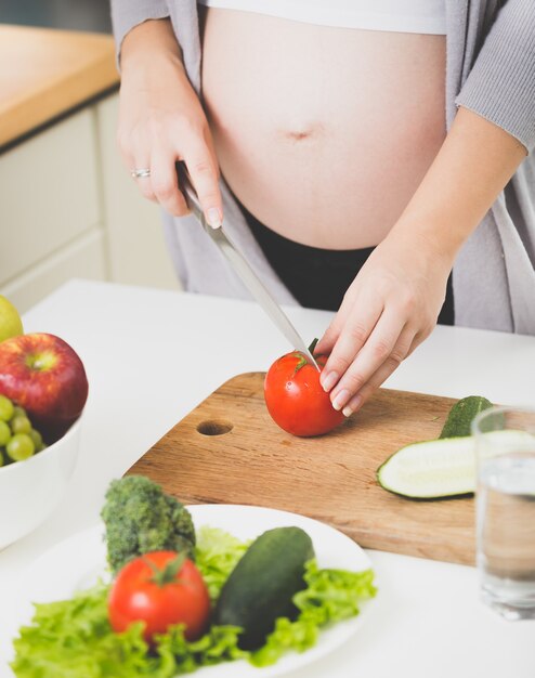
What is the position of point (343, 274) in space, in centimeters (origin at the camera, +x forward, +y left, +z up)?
(152, -12, 10)

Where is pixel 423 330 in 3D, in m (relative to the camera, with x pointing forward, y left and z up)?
(1.14, -0.18, 0.01)

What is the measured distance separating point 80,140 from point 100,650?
1.70 metres

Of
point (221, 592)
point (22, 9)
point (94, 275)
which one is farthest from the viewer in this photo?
point (22, 9)

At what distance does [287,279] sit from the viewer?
1.56 metres

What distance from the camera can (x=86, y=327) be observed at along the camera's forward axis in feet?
4.75

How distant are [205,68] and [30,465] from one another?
2.53 ft

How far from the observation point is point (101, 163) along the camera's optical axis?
2.36 meters

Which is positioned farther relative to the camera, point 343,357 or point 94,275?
point 94,275

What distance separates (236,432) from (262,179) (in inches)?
18.4

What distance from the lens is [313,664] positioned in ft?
2.57

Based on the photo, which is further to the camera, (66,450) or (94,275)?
(94,275)

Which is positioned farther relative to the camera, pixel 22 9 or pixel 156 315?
pixel 22 9

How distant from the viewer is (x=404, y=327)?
3.64 ft

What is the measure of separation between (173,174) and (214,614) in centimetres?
66

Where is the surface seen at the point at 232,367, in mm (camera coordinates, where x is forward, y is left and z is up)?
(1320, 46, -38)

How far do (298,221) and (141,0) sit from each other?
1.33 feet

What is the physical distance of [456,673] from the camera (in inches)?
30.3

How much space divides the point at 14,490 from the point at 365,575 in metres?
0.31

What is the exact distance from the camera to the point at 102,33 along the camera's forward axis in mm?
3121

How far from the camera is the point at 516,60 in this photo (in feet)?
3.89

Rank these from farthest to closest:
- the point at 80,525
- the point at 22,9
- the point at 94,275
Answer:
the point at 22,9 → the point at 94,275 → the point at 80,525

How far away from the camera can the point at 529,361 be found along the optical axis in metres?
1.31
